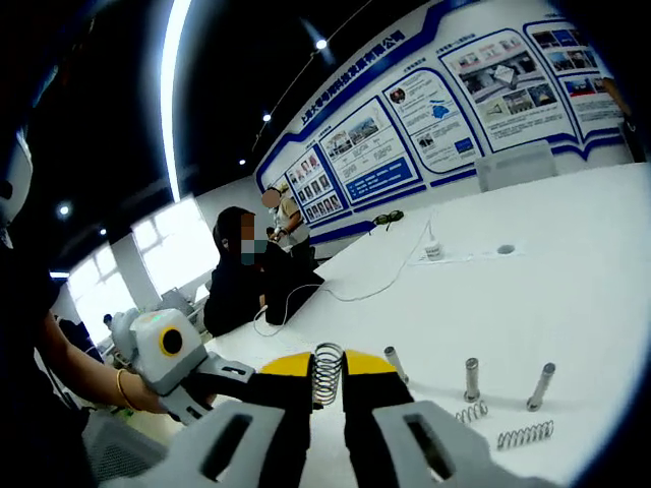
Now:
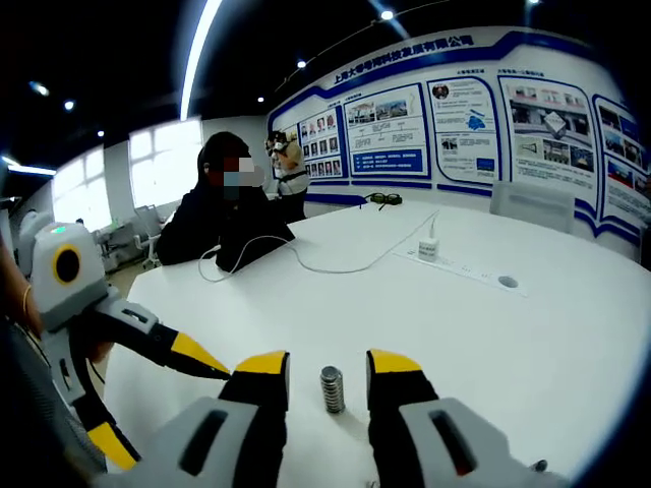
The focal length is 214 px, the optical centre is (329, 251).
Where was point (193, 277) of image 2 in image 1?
[253, 336]
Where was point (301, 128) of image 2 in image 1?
[289, 177]
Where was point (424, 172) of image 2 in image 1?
[414, 176]
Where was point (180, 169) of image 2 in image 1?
[191, 247]
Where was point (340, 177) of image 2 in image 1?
[341, 210]
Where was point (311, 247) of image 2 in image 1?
[341, 283]
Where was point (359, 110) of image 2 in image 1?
[335, 141]
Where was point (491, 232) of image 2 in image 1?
[485, 210]
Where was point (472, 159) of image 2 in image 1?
[450, 146]
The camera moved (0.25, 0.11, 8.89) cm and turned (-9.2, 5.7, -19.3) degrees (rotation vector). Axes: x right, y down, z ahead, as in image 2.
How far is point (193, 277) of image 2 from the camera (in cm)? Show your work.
Same point in image 1: (253, 336)
Lens distortion: too large to triangulate
Depth by eye ~ 41.7 cm
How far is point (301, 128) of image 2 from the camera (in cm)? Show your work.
Same point in image 1: (289, 177)
Lens distortion: too large to triangulate
Depth by eye ~ 327.1 cm
